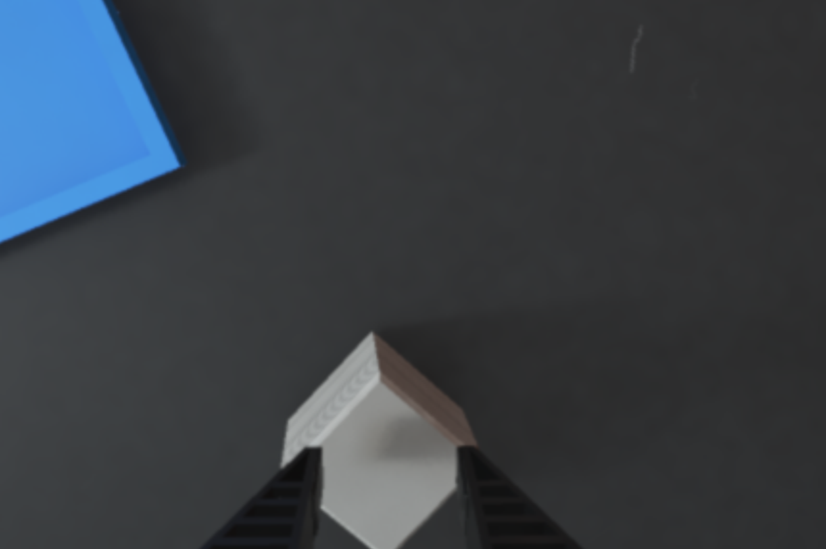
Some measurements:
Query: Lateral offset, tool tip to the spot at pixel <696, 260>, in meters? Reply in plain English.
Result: The TCP must translate sideways to align with the spot at pixel <696, 260>, by 0.090 meters right.
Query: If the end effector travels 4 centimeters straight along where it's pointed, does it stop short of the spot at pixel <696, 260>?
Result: yes
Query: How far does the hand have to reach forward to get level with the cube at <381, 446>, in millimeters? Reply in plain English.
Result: The cube at <381, 446> lies ahead of the gripper tips, along the gripper axis, by 9 millimeters.
